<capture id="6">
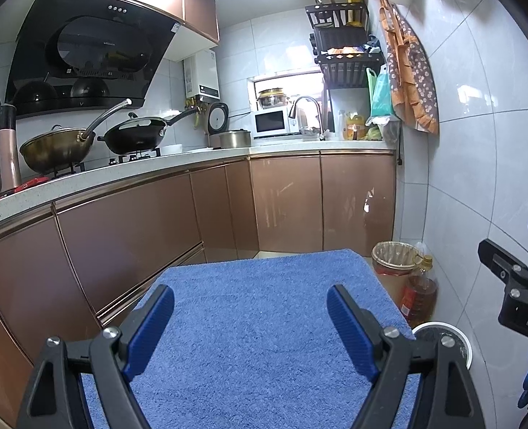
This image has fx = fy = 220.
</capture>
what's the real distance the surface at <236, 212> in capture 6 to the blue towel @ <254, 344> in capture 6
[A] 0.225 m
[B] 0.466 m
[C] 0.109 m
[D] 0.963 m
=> [D] 0.963 m
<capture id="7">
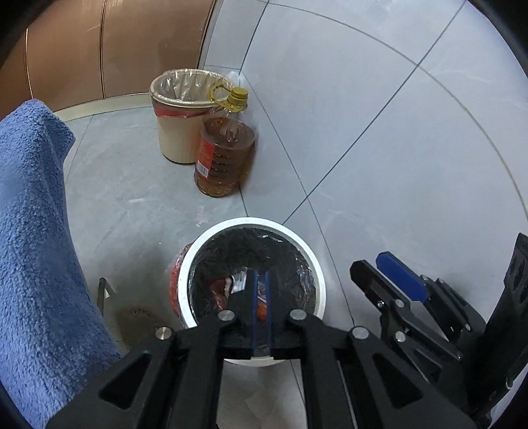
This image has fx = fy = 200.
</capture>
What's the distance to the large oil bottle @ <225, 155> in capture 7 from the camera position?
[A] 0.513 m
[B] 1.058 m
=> [A] 0.513 m
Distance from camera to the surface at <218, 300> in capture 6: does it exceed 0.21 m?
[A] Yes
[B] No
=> [A] Yes
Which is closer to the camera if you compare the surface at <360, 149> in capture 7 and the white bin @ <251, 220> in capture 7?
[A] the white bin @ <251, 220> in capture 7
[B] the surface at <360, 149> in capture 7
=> [B] the surface at <360, 149> in capture 7
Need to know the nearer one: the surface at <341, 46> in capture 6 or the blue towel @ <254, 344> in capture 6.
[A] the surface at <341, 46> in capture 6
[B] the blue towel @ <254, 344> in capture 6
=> [B] the blue towel @ <254, 344> in capture 6
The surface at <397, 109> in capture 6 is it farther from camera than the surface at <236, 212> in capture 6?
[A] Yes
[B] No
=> [B] No
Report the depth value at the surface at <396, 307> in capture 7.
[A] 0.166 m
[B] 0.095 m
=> [B] 0.095 m
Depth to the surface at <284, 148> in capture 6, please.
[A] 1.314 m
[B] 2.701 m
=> [A] 1.314 m
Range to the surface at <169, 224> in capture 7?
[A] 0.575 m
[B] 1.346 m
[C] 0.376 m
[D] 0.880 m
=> [A] 0.575 m
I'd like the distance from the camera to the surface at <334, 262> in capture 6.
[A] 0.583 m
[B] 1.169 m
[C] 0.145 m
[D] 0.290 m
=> [A] 0.583 m
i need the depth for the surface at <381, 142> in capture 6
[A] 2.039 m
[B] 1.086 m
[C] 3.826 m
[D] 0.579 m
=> [B] 1.086 m
